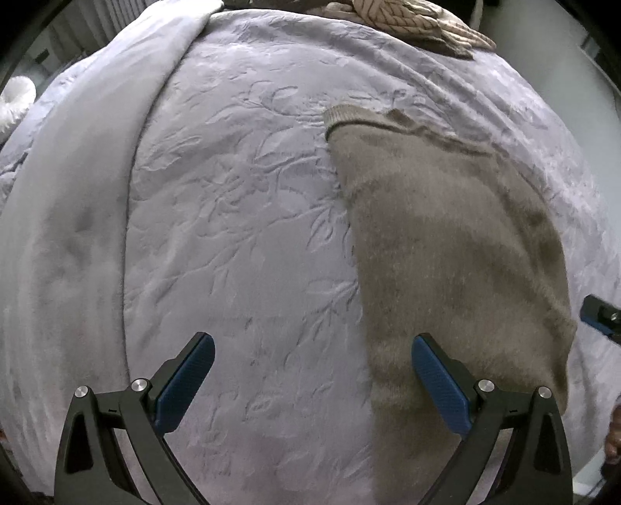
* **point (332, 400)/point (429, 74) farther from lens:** point (429, 74)
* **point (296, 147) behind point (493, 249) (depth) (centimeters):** 5.5
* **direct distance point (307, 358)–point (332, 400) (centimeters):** 3.4
